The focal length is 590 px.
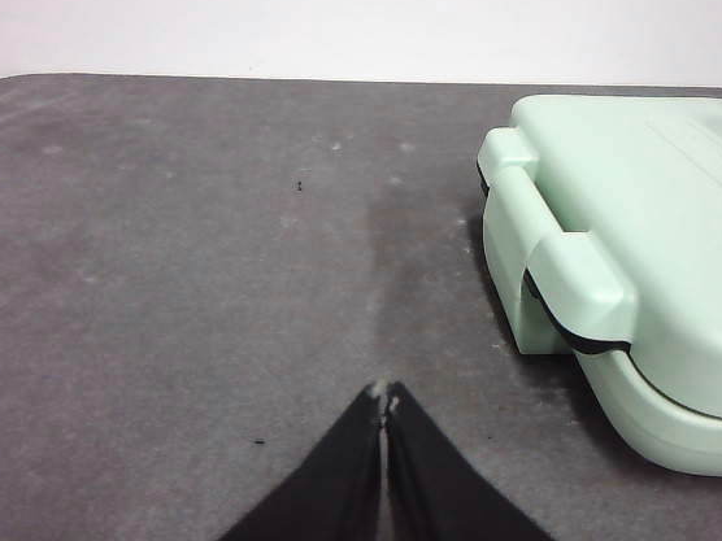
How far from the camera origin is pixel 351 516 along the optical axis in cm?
8.2

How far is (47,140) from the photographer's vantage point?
0.515m

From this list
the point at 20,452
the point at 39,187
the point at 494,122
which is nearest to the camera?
the point at 20,452

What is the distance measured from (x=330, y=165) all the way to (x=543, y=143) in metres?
0.212

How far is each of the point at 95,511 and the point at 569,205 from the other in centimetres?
23.6

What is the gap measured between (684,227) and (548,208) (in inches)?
2.54

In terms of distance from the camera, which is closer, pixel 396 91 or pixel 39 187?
pixel 39 187

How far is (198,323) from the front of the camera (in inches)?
12.53

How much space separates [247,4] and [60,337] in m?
0.466

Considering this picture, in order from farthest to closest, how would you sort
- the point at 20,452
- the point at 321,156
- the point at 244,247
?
1. the point at 321,156
2. the point at 244,247
3. the point at 20,452

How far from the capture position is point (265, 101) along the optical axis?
0.619m

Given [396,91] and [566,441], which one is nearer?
[566,441]

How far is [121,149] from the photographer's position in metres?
0.503

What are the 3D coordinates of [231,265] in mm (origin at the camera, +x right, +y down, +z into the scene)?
(-79, -3, 365)

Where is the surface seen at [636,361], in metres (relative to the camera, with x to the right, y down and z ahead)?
(0.101, 0.033, 0.213)

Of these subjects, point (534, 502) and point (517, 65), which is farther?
point (517, 65)

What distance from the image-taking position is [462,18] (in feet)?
2.157

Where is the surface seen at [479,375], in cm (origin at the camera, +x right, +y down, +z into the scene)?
(5.9, 5.2, 29.1)

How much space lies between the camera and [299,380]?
285 mm

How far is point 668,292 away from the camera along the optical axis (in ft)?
0.676

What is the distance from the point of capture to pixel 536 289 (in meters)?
0.252

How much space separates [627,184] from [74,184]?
1.248 feet

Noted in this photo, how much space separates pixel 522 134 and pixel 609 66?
43.4 cm
